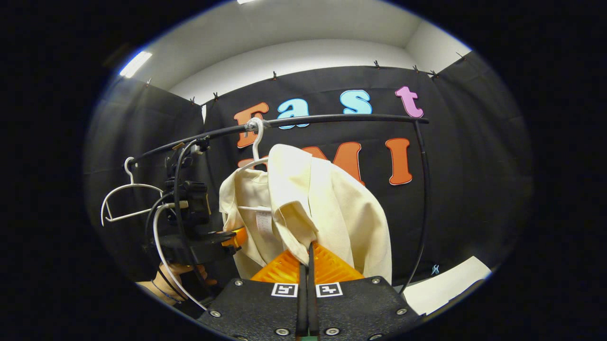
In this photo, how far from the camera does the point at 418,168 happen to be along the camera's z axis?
2.548 ft

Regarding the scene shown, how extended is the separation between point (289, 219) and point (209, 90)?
162.1 cm

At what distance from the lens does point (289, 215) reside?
0.14 m

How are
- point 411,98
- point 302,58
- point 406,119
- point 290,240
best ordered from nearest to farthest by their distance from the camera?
point 290,240 < point 406,119 < point 411,98 < point 302,58

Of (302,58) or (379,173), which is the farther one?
(302,58)

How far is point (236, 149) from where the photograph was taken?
101.6cm

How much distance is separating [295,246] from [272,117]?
1005 mm

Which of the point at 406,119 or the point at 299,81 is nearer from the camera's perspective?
the point at 406,119

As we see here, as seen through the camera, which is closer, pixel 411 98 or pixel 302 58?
pixel 411 98

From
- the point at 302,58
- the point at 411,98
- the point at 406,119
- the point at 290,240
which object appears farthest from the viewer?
the point at 302,58

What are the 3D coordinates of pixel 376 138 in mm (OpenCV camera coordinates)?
(445, -253, 838)

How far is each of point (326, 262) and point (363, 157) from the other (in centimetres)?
85.5

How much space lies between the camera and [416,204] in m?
0.77

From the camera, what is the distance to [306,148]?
92.5cm

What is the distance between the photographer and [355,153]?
868mm

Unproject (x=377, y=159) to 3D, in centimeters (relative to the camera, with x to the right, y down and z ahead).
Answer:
(43.9, -9.8, 84.1)

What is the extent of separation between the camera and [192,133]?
3.070 feet

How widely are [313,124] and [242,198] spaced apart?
0.76m

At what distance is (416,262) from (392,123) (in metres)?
0.88

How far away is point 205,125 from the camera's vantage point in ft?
3.56

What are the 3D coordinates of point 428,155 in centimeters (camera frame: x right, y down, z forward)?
(82.3, -14.0, 75.1)

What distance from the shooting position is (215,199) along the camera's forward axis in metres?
0.95

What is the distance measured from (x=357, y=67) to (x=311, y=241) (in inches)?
51.35
